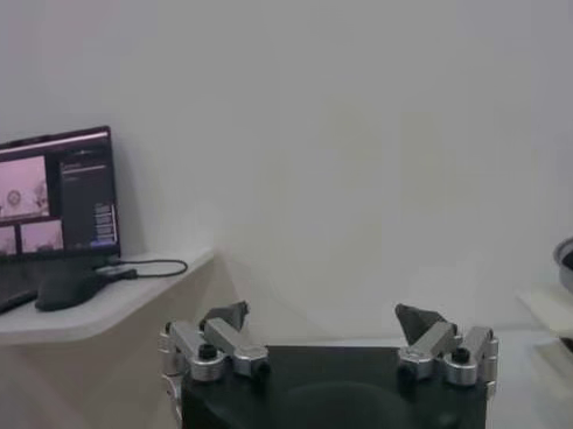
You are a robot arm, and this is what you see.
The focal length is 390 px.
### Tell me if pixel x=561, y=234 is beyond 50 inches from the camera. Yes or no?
no

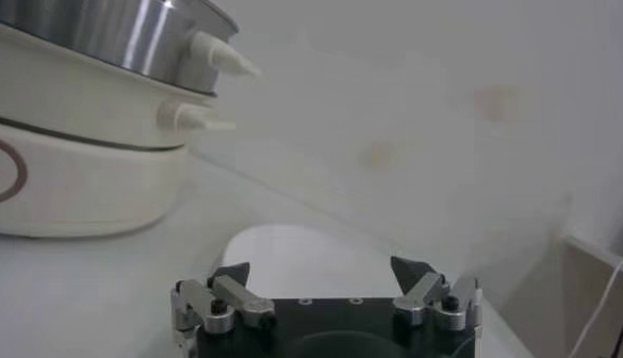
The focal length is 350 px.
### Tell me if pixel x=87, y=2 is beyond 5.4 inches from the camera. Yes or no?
yes

